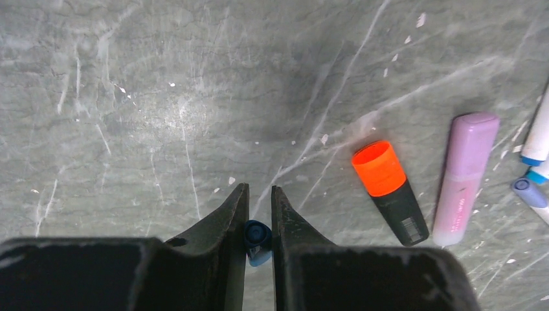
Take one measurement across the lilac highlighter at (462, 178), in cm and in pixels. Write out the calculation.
Physical size: about 2.6 cm
Edge pixels: (443, 172), (480, 184)
Size in pixels = sqrt((480 - 443)^2 + (184 - 172)^2) = 39 px
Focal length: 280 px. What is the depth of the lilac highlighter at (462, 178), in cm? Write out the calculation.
Distance from the camera = focal length * physical size / size in pixels = 280 * 2.6 / 39 = 18.7 cm
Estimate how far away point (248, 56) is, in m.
0.147
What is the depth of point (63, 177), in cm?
17.5
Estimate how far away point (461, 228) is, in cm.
21.6
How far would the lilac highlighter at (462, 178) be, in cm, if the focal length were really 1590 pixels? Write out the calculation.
Distance from the camera = focal length * physical size / size in pixels = 1590 * 2.6 / 39 = 106.0 cm
